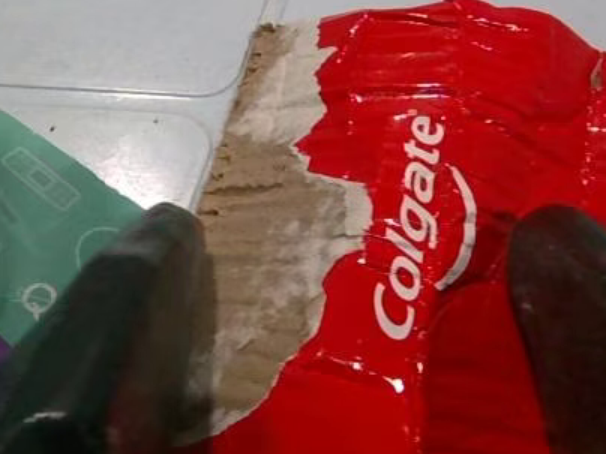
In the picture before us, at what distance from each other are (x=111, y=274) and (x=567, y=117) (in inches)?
3.64

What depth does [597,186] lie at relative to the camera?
11.6 cm

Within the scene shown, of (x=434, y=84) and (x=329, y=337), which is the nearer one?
(x=329, y=337)

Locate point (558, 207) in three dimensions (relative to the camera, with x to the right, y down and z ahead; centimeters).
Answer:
(4.2, -0.3, 10.0)

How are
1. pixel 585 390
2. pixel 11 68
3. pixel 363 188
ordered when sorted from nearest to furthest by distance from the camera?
1. pixel 585 390
2. pixel 363 188
3. pixel 11 68

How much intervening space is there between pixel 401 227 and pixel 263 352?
0.030m

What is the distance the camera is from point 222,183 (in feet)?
0.378

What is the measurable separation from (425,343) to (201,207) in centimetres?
4.8

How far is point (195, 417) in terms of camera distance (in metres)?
0.087

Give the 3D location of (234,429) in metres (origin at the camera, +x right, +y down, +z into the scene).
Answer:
(-0.009, 0.028, 0.085)

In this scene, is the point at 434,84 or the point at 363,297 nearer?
the point at 363,297

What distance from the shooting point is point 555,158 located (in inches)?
4.56

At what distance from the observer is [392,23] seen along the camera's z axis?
126 mm

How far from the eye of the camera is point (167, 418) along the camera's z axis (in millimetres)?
81

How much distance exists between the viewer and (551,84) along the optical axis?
121 mm

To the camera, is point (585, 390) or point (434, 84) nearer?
point (585, 390)

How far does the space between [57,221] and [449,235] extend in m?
0.067

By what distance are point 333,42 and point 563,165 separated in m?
0.052

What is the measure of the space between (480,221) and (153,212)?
5.5 centimetres

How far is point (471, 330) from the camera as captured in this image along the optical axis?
0.312 ft

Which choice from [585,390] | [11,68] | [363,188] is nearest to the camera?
[585,390]

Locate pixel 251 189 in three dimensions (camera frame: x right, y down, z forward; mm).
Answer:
(-10, -7, 112)

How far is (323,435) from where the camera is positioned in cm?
8.1
